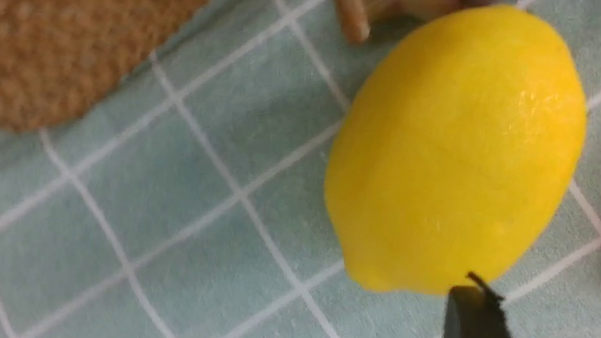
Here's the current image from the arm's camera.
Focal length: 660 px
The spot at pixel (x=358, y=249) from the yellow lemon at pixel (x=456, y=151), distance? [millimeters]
Around 40 mm.
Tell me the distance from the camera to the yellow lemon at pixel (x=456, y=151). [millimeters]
Around 160 mm.
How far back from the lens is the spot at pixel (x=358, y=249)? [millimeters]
Around 181 mm.
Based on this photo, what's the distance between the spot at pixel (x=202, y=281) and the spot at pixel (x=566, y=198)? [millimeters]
Around 122 mm.
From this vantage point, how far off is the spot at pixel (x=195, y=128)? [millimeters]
Around 227 mm.
